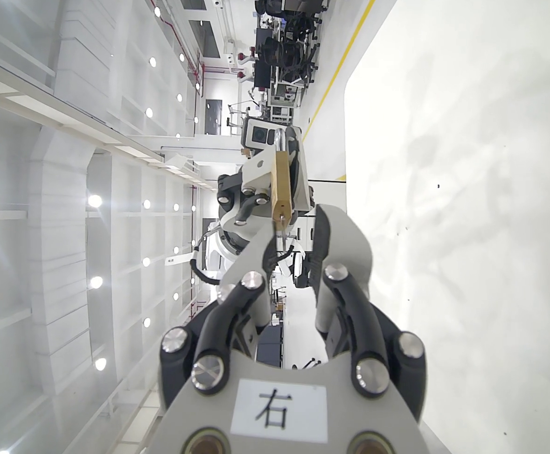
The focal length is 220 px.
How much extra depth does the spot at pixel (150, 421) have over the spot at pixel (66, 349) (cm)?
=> 109
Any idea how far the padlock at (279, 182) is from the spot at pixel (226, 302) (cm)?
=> 8
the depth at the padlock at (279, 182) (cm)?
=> 13
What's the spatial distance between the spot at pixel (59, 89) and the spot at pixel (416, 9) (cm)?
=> 394
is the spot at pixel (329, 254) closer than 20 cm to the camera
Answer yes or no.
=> Yes.
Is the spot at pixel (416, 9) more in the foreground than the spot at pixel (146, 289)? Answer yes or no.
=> Yes.
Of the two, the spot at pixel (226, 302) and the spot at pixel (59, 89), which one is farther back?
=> spot at pixel (59, 89)
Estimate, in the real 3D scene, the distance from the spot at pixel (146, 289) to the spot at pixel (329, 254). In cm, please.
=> 581
